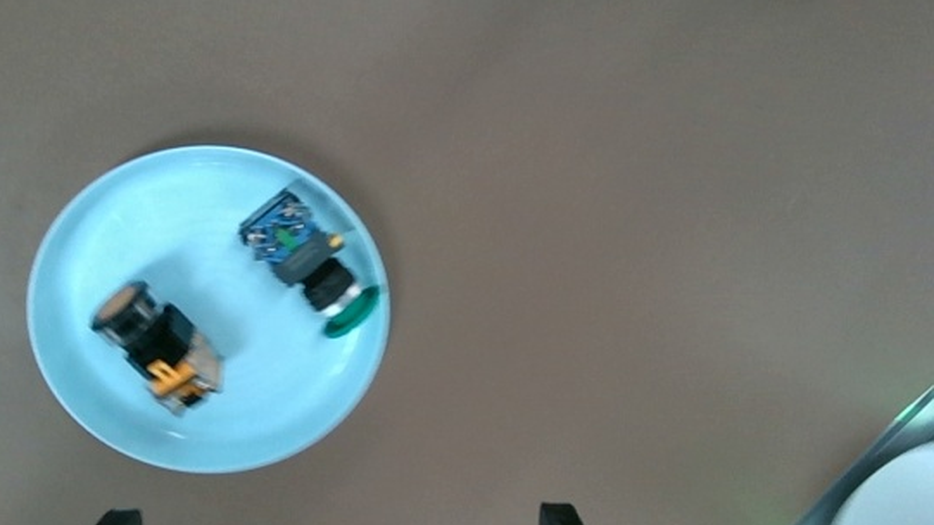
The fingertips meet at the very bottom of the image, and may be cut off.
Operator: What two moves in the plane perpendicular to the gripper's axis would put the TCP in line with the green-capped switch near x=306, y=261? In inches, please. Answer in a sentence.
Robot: The alignment correction needed for the green-capped switch near x=306, y=261 in the gripper's frame is 1.2 inches left and 1.9 inches up.
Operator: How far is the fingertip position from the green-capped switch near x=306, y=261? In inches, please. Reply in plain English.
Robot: Distance from the fingertips to the green-capped switch near x=306, y=261: 7.5 inches.
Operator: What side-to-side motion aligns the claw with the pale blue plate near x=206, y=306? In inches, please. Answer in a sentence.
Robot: The side-to-side move that centers the gripper on the pale blue plate is 3.5 inches left.
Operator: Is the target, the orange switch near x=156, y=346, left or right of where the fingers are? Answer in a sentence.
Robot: Compared with the jaws, the orange switch near x=156, y=346 is off to the left.
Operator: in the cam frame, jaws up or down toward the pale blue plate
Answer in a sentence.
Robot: In my own camera frame, to point at the pale blue plate I have to go up.
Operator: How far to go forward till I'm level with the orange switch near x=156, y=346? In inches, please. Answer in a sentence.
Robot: The orange switch near x=156, y=346 lies ahead of the gripper tips, along the gripper axis, by 6.7 inches.
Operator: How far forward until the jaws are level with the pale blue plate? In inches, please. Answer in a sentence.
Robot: The along-axis distance from the fingertips to the pale blue plate works out to 8.1 inches.
